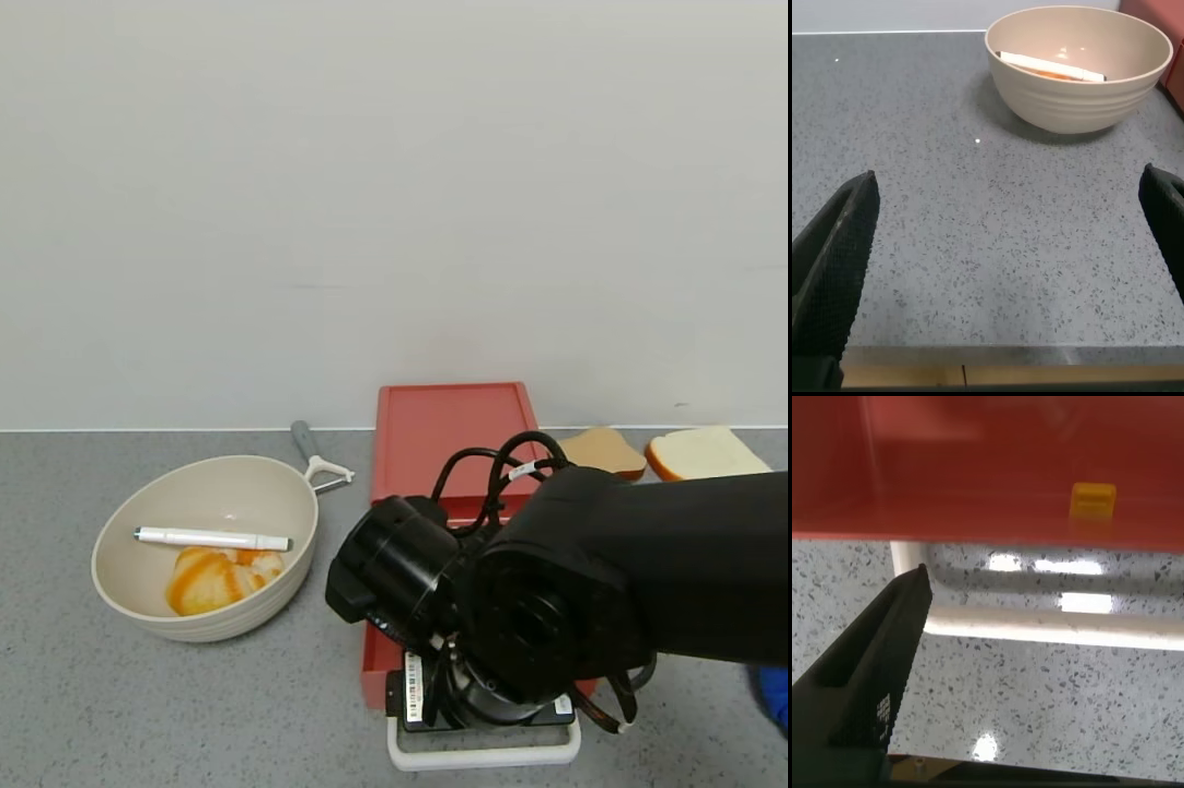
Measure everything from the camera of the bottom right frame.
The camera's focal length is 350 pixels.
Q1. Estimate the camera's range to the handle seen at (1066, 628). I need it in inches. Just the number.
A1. 5.7

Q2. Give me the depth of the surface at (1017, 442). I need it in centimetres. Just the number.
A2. 14.9

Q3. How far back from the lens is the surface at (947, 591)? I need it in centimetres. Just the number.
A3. 18.4

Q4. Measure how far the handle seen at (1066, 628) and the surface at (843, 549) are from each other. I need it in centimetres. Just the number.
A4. 11.6

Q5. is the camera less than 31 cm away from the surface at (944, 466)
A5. yep

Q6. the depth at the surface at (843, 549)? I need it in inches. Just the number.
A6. 7.2

